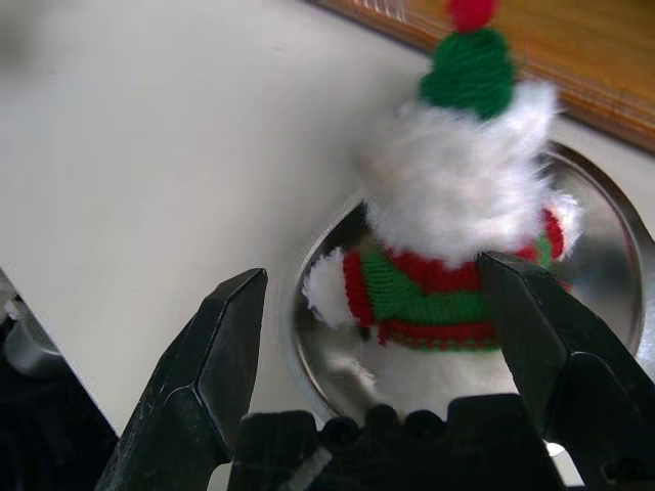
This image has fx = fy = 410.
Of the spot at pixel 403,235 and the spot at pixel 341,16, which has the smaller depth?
The spot at pixel 403,235.
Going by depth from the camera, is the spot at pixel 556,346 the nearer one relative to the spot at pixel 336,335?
Yes.
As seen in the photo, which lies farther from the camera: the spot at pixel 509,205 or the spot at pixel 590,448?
The spot at pixel 509,205.
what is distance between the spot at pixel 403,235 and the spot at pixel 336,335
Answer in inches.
Approx. 2.3 inches.
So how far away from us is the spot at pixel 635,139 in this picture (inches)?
Approx. 6.7 inches.
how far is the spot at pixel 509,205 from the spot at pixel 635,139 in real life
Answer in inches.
Approx. 4.1 inches.
